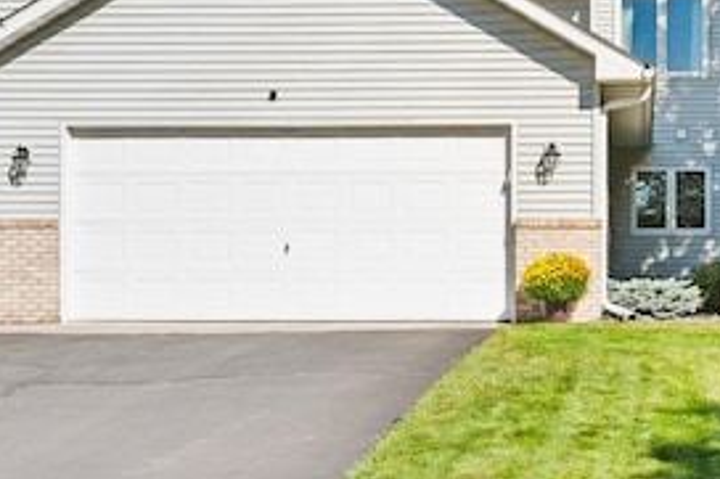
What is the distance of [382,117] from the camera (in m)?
14.4

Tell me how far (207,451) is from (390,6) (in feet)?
25.7

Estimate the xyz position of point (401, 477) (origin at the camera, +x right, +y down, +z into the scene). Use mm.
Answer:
(251, 1400, 6905)

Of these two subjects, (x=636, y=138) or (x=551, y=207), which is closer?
(x=551, y=207)

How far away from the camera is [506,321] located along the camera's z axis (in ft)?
46.8

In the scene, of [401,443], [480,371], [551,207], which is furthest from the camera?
[551,207]

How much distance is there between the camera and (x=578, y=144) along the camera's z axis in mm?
14016

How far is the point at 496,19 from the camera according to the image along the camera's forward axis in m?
14.1

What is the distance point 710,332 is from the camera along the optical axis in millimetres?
13236

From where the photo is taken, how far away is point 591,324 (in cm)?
1382

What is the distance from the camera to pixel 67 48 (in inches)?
583

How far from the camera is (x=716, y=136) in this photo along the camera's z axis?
19.1 meters

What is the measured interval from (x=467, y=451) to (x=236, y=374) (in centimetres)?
389

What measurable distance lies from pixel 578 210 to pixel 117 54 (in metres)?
6.16

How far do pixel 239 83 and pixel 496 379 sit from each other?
20.4 ft

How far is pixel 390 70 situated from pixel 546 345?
4.29 meters

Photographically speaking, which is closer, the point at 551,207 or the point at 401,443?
the point at 401,443

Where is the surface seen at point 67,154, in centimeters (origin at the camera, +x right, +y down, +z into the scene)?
(-371, -110, 1490)

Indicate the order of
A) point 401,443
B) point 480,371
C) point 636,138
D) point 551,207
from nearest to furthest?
point 401,443
point 480,371
point 551,207
point 636,138

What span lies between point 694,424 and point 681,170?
38.7 feet

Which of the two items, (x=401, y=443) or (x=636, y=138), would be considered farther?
(x=636, y=138)

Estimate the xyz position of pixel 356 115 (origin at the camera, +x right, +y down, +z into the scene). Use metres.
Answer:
(-0.04, -1.58, 14.45)

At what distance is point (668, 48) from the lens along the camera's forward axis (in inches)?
755
